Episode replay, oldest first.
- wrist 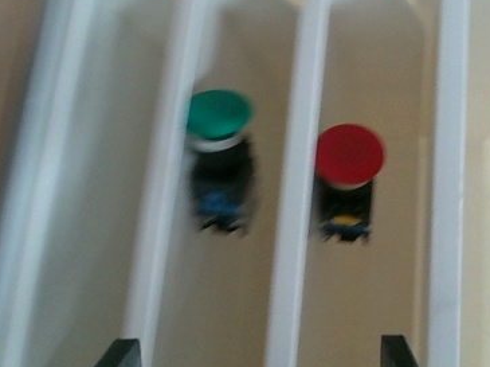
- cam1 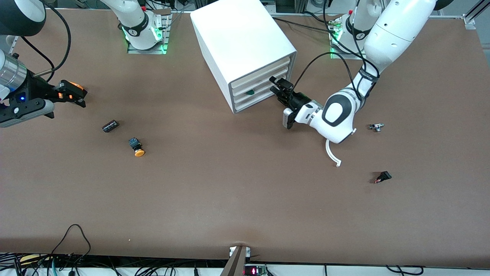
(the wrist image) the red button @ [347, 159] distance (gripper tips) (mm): 127
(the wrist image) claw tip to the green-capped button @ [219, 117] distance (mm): 131
